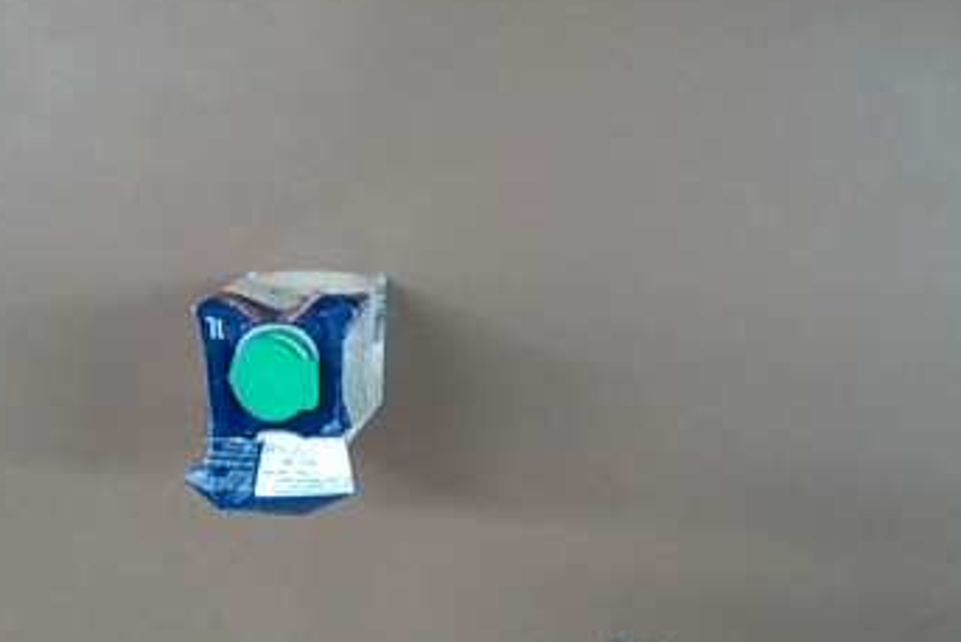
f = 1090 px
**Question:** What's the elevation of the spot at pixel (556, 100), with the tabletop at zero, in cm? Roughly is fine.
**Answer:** It's 0 cm up.

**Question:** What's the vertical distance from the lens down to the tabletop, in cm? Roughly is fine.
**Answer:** The camera is at 58 cm.

